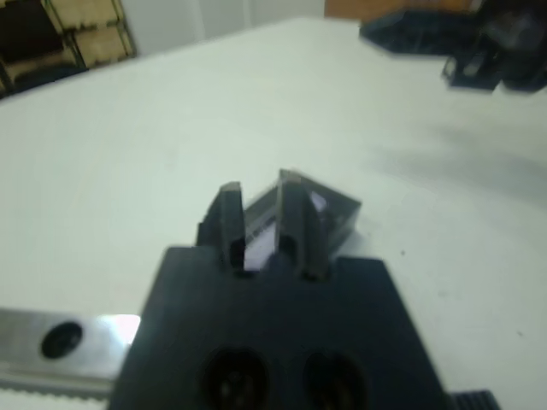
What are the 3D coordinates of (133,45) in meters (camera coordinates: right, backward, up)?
(-1.095, -2.201, 1.412)

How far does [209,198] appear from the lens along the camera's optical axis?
0.685ft

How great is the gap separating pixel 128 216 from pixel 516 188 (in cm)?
30.2

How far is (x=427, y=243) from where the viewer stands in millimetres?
160

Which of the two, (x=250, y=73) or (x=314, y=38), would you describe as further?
(x=314, y=38)

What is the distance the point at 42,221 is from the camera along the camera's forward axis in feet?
0.67

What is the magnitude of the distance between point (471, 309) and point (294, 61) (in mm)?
465

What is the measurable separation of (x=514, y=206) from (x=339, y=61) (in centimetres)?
37.2

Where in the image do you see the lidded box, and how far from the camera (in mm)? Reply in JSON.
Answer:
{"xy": [329, 209], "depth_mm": 157}

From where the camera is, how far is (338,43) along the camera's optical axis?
534 millimetres

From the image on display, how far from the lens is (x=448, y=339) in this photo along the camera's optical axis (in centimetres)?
11.9

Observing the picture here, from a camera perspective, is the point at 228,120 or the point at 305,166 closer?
the point at 305,166

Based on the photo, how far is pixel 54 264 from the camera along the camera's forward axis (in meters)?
0.17

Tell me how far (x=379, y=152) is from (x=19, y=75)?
2508 millimetres

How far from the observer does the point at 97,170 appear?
253mm

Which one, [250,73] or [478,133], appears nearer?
[478,133]

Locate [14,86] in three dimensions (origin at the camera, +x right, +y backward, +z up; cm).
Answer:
(-161.8, -162.3, 79.6)

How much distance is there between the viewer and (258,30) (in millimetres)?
693
